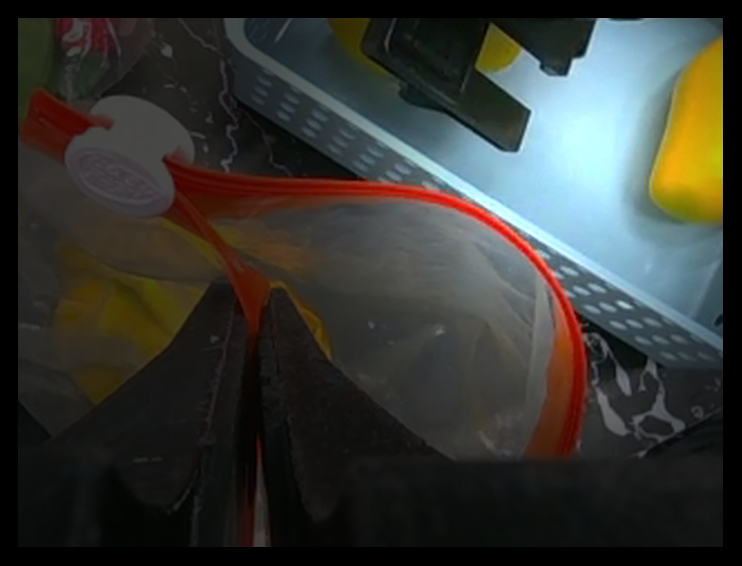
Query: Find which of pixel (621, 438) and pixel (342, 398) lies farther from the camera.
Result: pixel (621, 438)
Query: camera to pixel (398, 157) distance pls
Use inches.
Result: 14.7
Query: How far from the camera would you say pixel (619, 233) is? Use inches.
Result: 18.7
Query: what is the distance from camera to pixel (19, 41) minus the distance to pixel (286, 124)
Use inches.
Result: -2.2
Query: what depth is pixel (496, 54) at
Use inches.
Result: 16.7
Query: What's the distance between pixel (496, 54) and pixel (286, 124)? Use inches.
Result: 4.2
